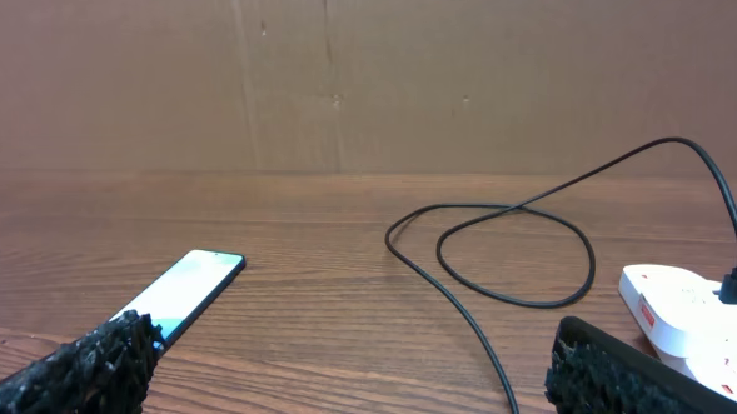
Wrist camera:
> Does the phone located at (182, 293) appear on the left or right relative to the tool tip?
1: left 2: right
1
> What's the forward offset of the phone located at (182, 293) from the fingertips along the tool axis?
1: 29 mm 2: 59 mm 3: 247 mm 4: 121 mm
3
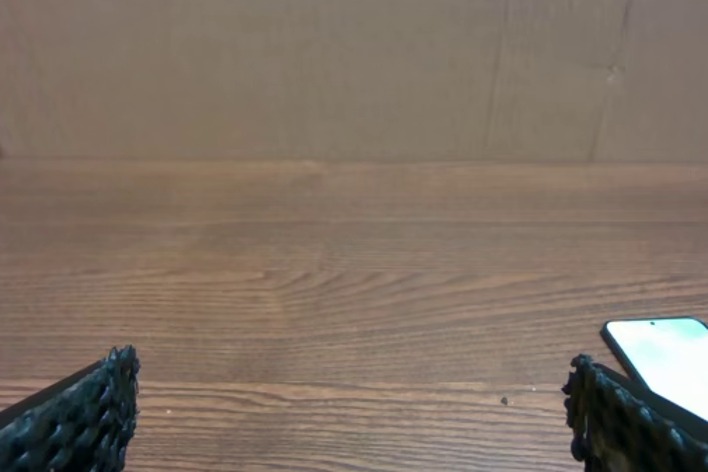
> Does the phone located at (672, 353) appear on the left or right relative to the tool tip?
1: right 2: left
1
> What's the forward offset of the phone located at (672, 353) from the fingertips along the tool axis?
1: 40 mm 2: 170 mm 3: 82 mm
2
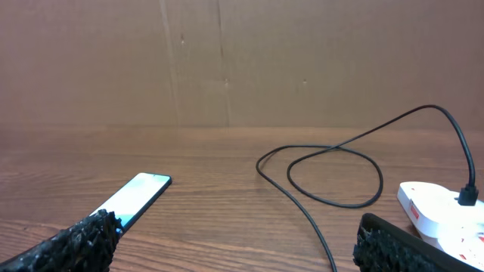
> Does the phone located at (133, 199) appear on the left or right relative to the tool tip?
1: left 2: right
1
> What's the forward offset of the phone located at (133, 199) from the fingertips along the tool axis?
1: 1998 mm 2: 495 mm 3: 995 mm 4: 247 mm
4
